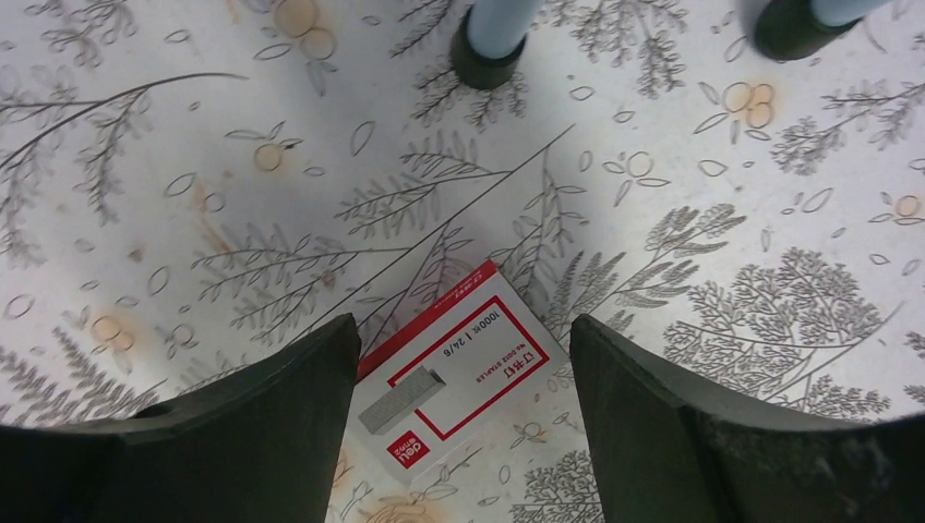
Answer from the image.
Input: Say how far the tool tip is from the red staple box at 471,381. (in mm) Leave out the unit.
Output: 21
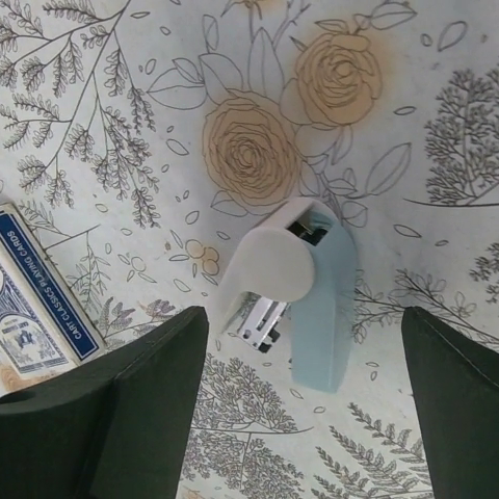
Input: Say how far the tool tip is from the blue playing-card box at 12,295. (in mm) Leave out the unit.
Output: 168
